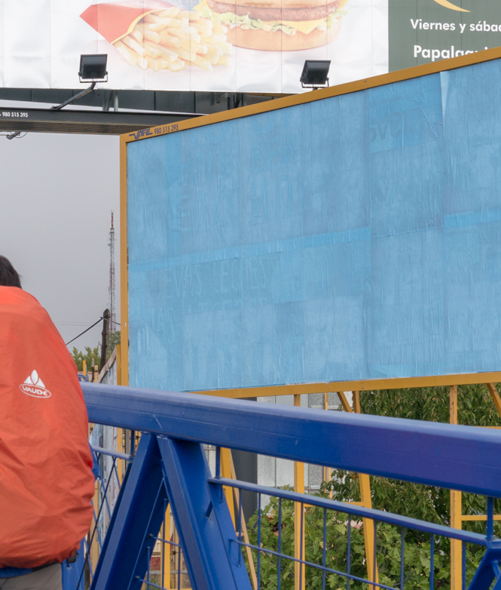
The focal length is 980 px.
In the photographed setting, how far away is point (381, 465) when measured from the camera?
177 cm

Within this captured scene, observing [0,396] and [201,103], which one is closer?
[0,396]

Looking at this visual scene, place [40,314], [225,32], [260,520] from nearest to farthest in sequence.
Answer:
[260,520], [40,314], [225,32]

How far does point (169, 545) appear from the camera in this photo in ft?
10.4

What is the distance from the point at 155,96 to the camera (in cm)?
1637

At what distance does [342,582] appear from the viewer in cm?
1320

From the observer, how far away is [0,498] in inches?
97.4

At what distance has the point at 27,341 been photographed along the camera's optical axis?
259 cm

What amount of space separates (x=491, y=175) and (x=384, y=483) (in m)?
9.58

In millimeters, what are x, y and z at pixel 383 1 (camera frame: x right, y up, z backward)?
(2315, 5080, -16930)

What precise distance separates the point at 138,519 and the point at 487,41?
15.8 m

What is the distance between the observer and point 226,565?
2377 millimetres

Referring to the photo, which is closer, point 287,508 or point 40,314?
point 40,314

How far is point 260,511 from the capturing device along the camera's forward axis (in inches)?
86.5

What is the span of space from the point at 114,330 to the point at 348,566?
95.2ft

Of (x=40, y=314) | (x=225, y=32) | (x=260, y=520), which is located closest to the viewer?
(x=260, y=520)

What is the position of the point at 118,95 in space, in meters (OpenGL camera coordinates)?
(-2.19, 3.31, -16.17)

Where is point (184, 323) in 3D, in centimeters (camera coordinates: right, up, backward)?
(-61, -26, -903)

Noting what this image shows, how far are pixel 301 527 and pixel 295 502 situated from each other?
0.10 metres

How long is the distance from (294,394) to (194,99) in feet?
30.5

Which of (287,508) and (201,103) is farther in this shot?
(201,103)

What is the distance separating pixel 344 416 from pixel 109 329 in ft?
90.0

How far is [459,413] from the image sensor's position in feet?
55.2
